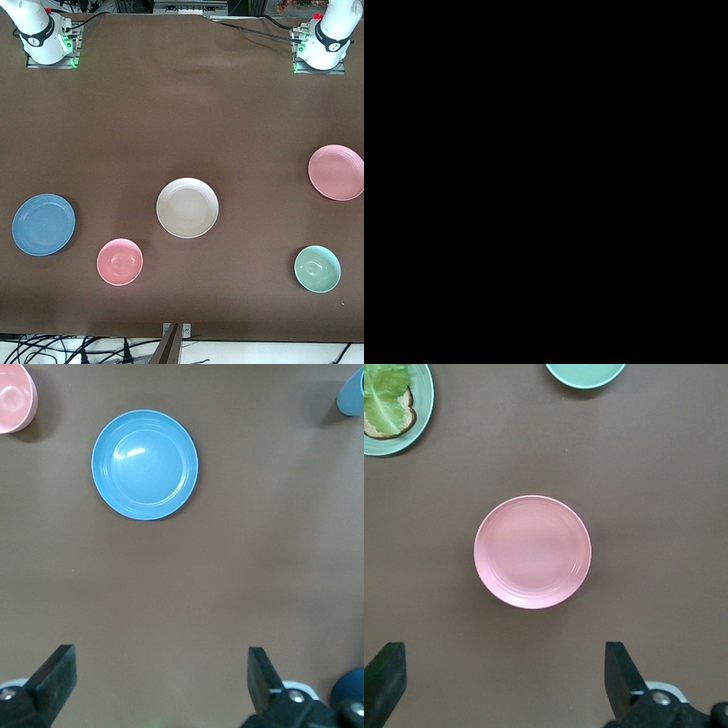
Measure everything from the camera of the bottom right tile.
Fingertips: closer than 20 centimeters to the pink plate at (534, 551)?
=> Nope.
